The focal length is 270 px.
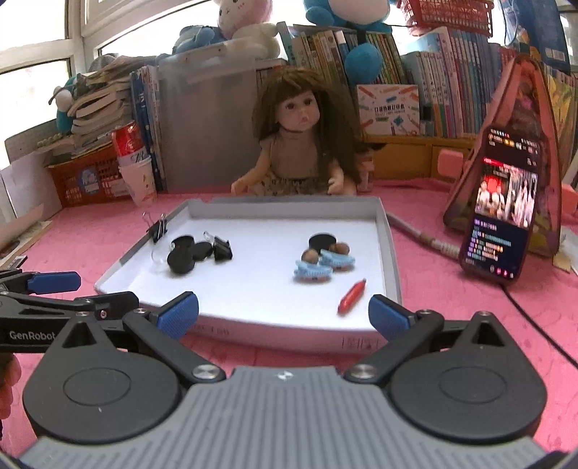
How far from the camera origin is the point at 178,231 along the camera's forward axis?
1.290ft

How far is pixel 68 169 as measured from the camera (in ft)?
1.89

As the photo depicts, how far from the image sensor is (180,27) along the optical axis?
57.2 centimetres

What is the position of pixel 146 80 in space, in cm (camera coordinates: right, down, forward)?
(-30.3, -32.6, 46.1)

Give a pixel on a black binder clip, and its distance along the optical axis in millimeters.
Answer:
(222, 248), 320 millimeters

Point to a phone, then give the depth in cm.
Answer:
[502, 202], 22.0 cm

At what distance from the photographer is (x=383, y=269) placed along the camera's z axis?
0.28m

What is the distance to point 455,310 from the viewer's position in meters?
0.21

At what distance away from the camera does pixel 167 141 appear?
0.53 m

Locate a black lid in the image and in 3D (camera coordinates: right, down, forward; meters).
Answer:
(322, 240), at (0.043, 0.012, 0.320)

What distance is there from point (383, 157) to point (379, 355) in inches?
18.35

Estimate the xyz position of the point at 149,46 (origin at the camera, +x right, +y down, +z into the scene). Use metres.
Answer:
(-0.424, -0.569, 0.610)

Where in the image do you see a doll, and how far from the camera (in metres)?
(300, 144), 0.414 metres

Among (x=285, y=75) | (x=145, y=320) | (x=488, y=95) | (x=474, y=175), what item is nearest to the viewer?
(x=145, y=320)

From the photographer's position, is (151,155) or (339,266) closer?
(339,266)

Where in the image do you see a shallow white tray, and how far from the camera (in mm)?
(253, 310), 248 mm

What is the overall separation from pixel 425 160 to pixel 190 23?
0.71 meters

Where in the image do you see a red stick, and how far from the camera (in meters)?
(352, 296), 0.237 meters

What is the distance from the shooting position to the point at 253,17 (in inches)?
17.86

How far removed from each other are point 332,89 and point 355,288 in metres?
0.31

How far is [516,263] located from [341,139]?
1.019ft

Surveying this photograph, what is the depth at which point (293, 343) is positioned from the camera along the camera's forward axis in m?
0.19

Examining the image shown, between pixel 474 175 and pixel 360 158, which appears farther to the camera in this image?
pixel 360 158
